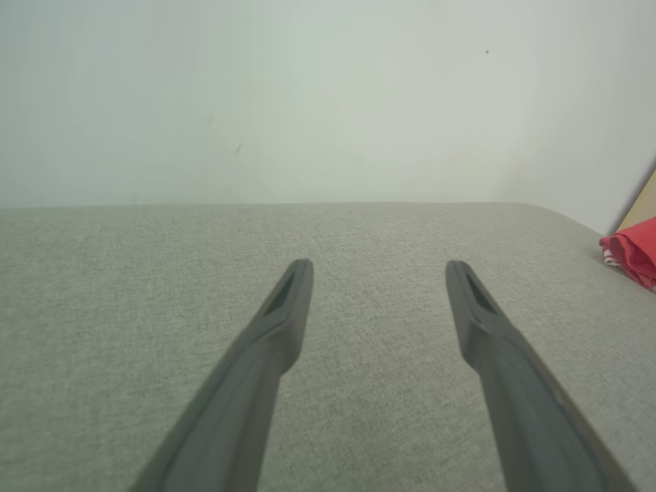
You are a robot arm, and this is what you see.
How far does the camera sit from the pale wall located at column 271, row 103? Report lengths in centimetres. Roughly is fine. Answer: 45 centimetres.
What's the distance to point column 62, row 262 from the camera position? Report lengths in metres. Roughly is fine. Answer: 0.20 metres.
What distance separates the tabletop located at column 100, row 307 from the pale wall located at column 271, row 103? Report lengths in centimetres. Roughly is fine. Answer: 36 centimetres.
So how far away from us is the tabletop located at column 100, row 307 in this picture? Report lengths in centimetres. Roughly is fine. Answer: 17 centimetres.
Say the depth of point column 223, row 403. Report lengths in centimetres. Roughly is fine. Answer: 6 centimetres.
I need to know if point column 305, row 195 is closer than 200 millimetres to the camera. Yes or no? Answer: No.
